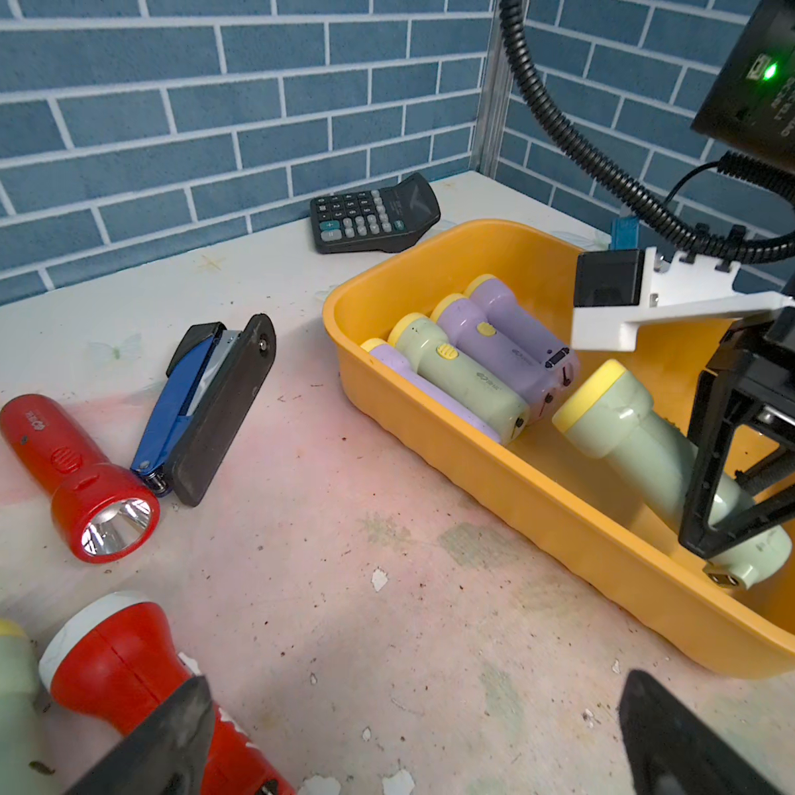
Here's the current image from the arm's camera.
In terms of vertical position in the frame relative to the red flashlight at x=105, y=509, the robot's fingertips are further down.
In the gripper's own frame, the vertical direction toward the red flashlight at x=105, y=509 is down.
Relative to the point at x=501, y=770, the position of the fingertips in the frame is higher.
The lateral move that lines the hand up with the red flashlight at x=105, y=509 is 16.1 cm left.
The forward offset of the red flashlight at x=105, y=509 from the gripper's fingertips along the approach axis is 12.7 cm.
